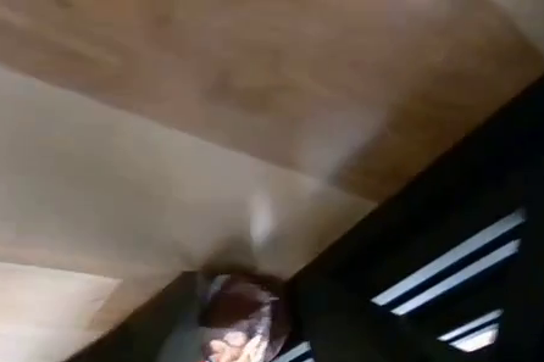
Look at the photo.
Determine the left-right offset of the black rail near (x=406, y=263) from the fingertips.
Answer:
1.3 in right.
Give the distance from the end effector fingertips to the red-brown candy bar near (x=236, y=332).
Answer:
My estimate: 0.6 in.
